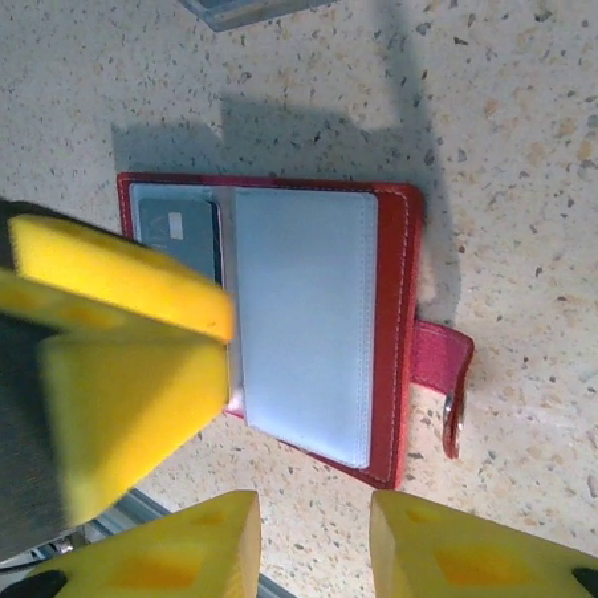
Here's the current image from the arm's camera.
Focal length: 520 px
Input: Along the approach axis, how far is the dark credit card at (179, 223) ahead of the jaws?
(a) 9.4 cm (b) 14.2 cm
Output: (b) 14.2 cm
Input: Left or right: which way must the jaws travel to line up with the dark credit card at (179, 223)?
(a) left (b) right
Output: (a) left
